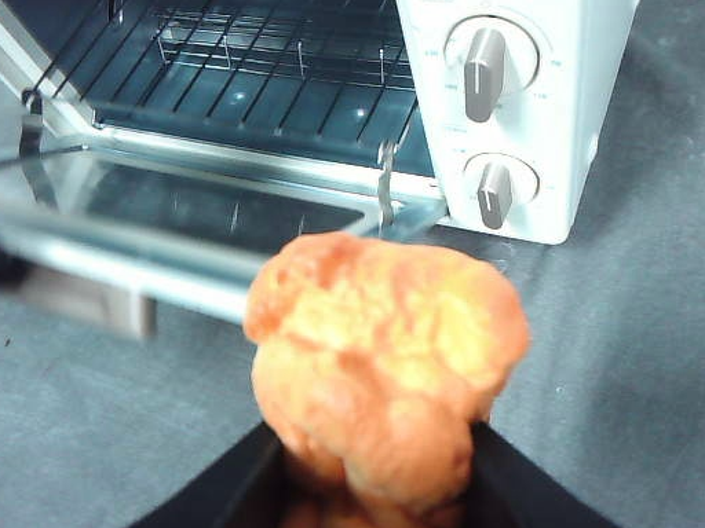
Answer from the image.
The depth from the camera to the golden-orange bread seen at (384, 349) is 10 cm.
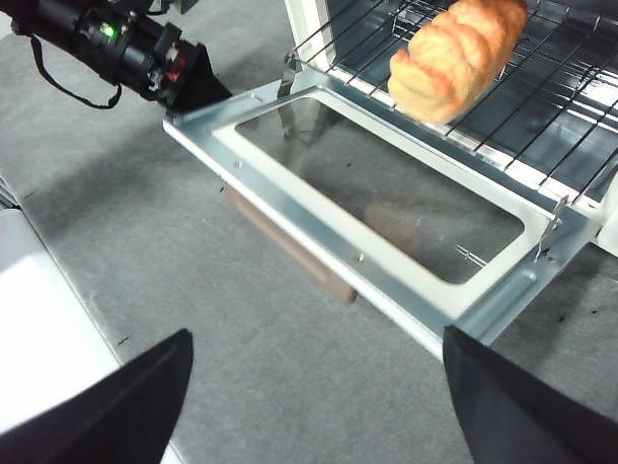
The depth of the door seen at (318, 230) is 30 cm.
